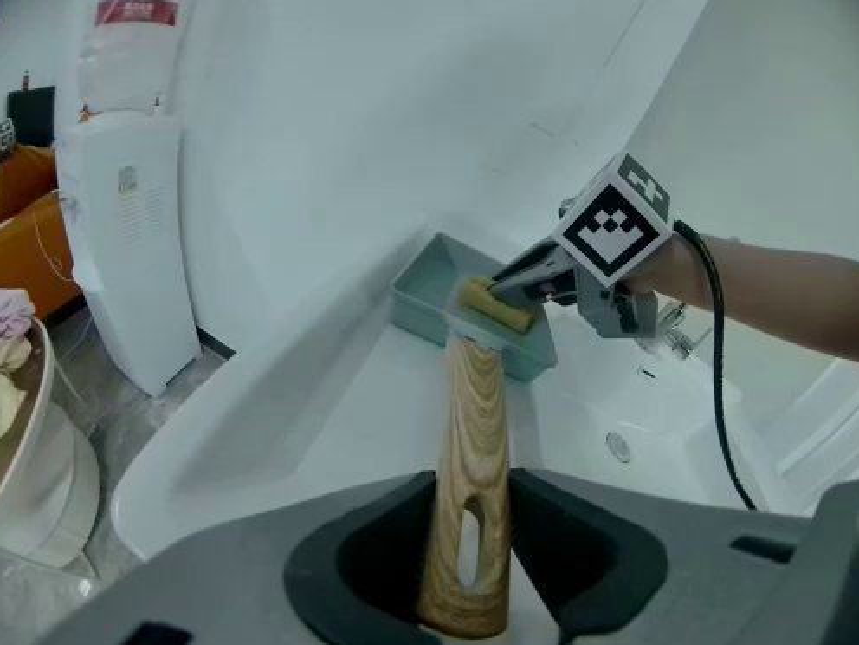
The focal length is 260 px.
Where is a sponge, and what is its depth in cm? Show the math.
Position in the image: (473, 295)
Edge pixels: (463, 285), (533, 320)
Size in pixels = sqrt((533 - 463)^2 + (320 - 285)^2) = 78 px
Physical size ≈ 9.2 cm
Depth = focal length * physical size / size in pixels = 260 * 9.2 / 78 = 30.7 cm
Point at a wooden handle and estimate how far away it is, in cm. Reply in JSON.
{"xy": [473, 469], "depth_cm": 10.0}
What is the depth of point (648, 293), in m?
0.246
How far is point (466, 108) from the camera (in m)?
0.350
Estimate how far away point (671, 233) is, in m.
0.150
